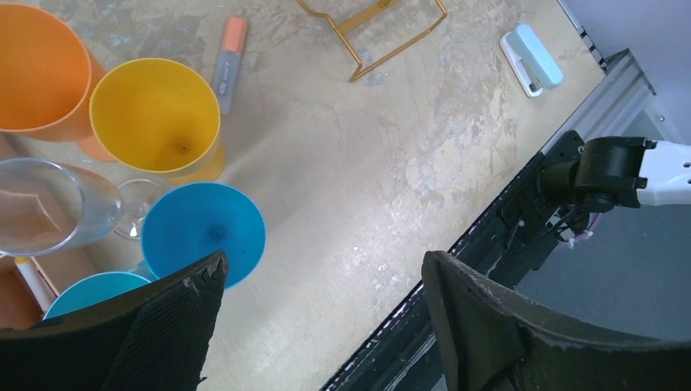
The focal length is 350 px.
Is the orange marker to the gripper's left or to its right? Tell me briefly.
Left, I think.
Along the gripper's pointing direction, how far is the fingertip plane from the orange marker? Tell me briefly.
Looks like 344 millimeters.
